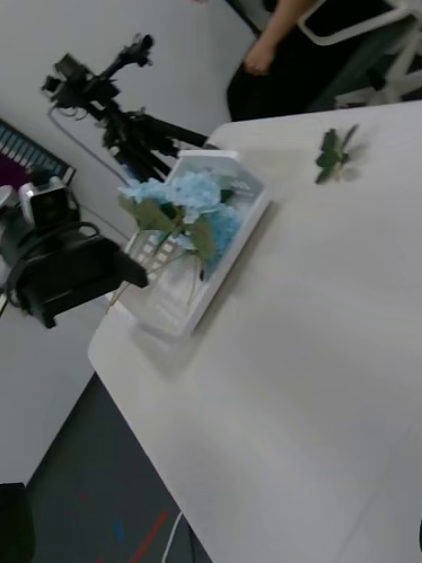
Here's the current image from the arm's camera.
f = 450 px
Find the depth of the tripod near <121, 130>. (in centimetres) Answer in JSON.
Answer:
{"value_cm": 116.8}
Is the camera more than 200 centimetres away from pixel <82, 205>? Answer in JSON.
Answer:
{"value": true}
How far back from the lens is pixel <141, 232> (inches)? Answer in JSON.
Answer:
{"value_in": 39.4}
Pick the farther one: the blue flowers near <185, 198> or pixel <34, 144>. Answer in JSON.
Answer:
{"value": "pixel <34, 144>"}
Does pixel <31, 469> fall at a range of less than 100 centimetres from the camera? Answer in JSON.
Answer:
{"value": false}
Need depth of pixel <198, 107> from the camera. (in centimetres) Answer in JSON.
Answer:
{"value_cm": 274.9}
